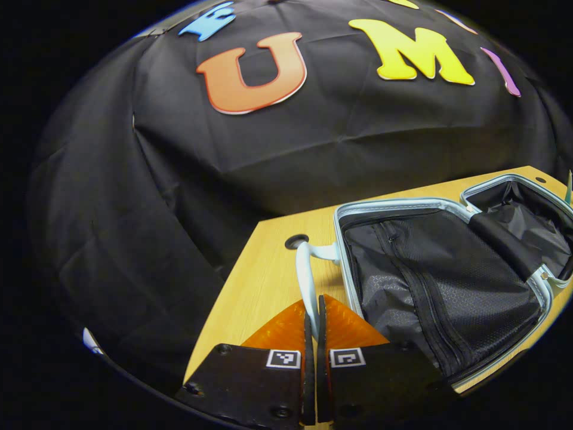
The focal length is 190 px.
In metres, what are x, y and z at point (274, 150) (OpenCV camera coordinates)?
(-0.032, -0.168, 0.416)

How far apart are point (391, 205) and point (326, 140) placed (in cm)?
22.5

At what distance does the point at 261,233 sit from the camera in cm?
45.4

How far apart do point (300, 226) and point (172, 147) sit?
43.5 centimetres

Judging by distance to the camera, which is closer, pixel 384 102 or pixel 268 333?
pixel 268 333

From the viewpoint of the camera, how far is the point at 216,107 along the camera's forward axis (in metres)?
0.384

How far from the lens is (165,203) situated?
45.7 centimetres

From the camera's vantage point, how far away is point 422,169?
371 millimetres

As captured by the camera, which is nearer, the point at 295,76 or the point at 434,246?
the point at 434,246

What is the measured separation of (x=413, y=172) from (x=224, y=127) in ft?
1.594

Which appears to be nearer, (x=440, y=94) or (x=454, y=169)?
(x=440, y=94)

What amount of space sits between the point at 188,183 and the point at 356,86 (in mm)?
509

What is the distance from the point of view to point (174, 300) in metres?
0.429

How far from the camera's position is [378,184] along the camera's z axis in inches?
16.24

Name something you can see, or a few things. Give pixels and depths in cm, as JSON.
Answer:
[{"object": "wooden table", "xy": [259, 286], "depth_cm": 28.0}, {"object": "suitcase", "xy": [443, 269], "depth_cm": 16.1}]

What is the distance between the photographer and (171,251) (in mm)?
457

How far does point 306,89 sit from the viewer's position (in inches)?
13.36

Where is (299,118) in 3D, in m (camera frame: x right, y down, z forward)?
(0.022, -0.246, 0.374)
